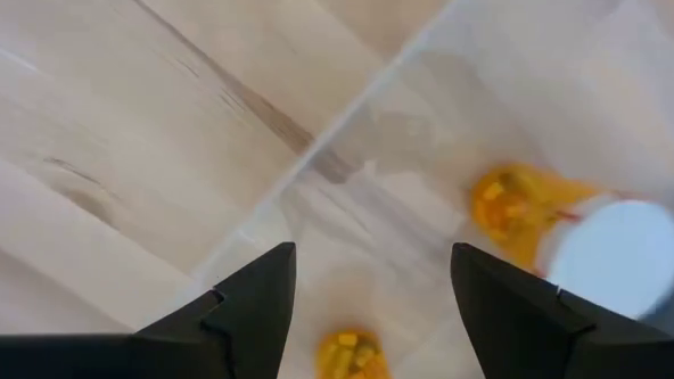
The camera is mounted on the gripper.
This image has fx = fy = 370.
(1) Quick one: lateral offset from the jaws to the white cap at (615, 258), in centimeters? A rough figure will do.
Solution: right 7
